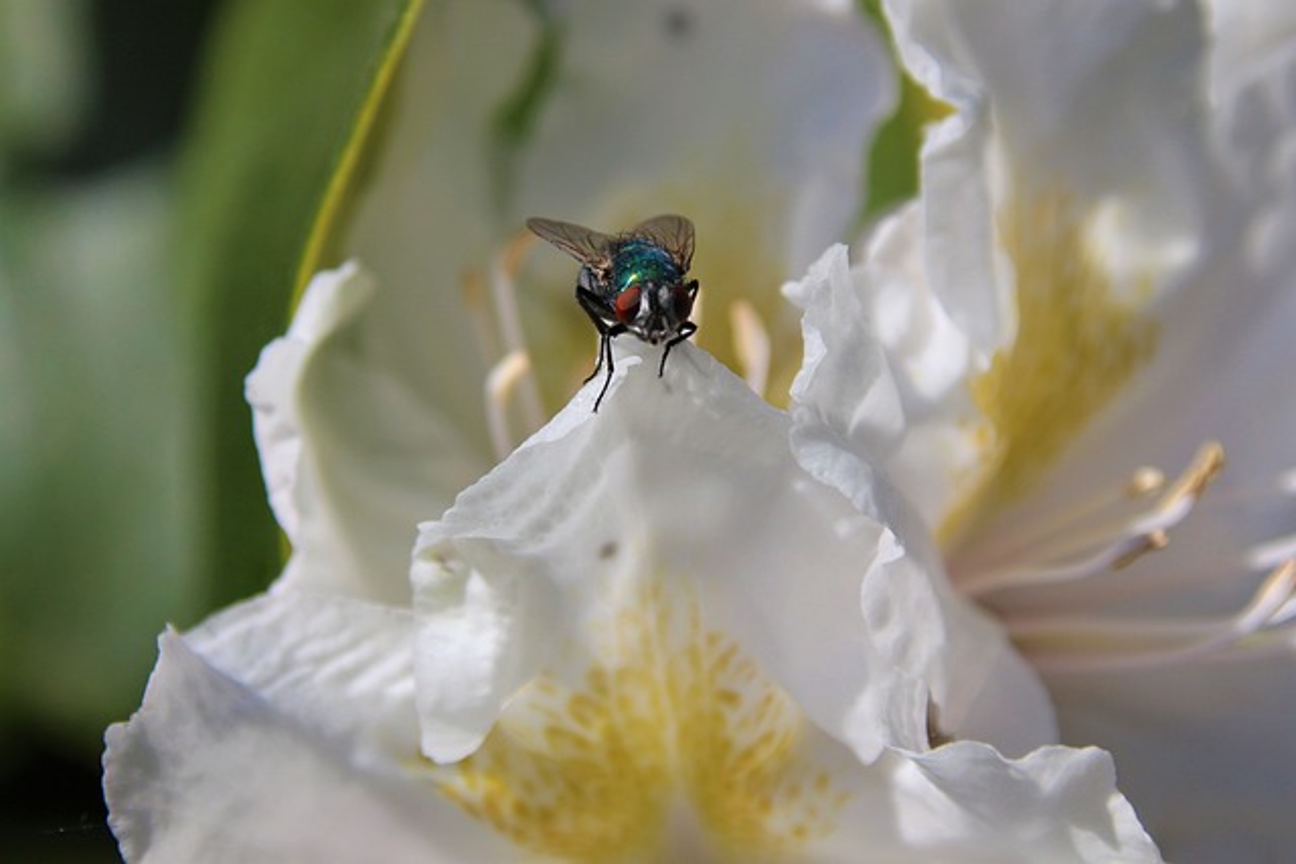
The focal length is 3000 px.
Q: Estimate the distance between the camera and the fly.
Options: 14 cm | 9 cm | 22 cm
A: 14 cm
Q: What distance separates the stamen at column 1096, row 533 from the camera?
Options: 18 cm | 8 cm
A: 18 cm
